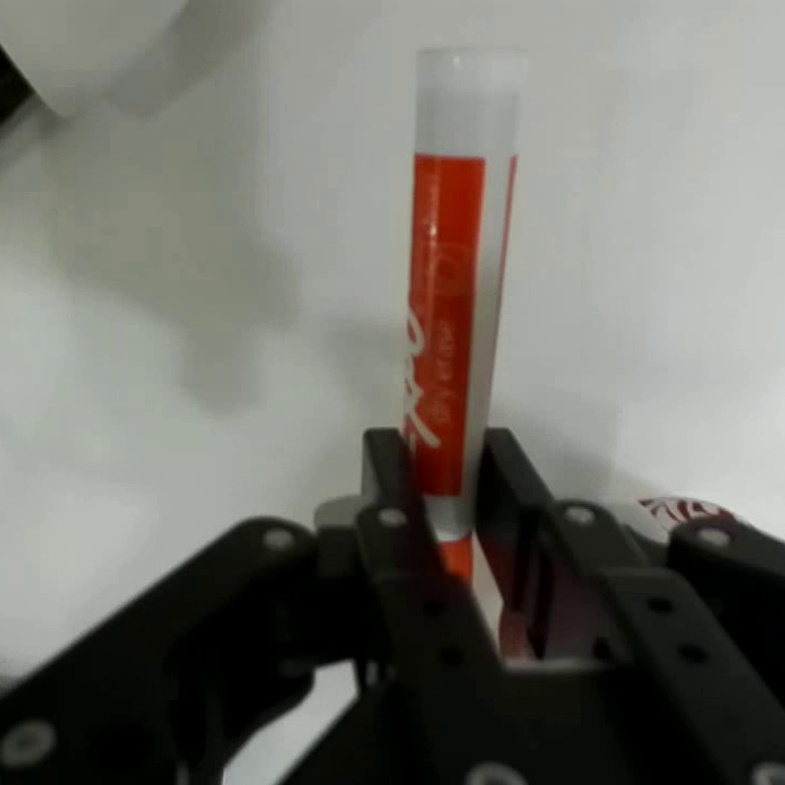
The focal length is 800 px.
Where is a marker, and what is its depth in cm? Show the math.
Position in the image: (454, 294)
Opposite edges: (406, 311), (500, 317)
Size in the image = √((500 − 406)² + (317 − 311)²) = 94 px
True size ≈ 1.7 cm
Distance from the camera = focal length × true size / size in the image = 800 × 1.7 / 94 = 14.5 cm
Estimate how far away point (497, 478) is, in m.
0.15
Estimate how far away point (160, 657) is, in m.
0.09
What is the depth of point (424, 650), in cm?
9.0
